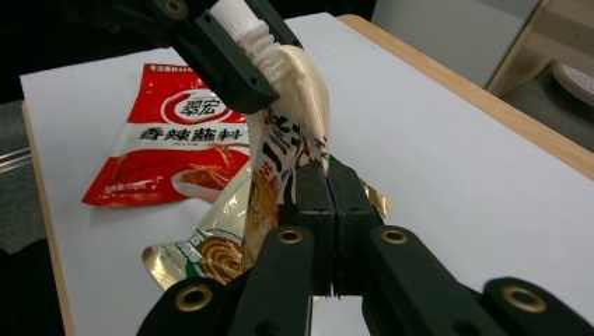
For this photo, is the spot at pixel [136, 69] or the spot at pixel [425, 265] closer to the camera?
Measured from the camera, the closer of the spot at pixel [136, 69] and the spot at pixel [425, 265] is the spot at pixel [425, 265].
Compute the depth of the spot at pixel [524, 58] in camera coordinates.
The spot at pixel [524, 58] lies at roughly 132.6 centimeters from the camera.
Does the spot at pixel [135, 210] sit beyond the 50 centimeters mark from the camera?
no
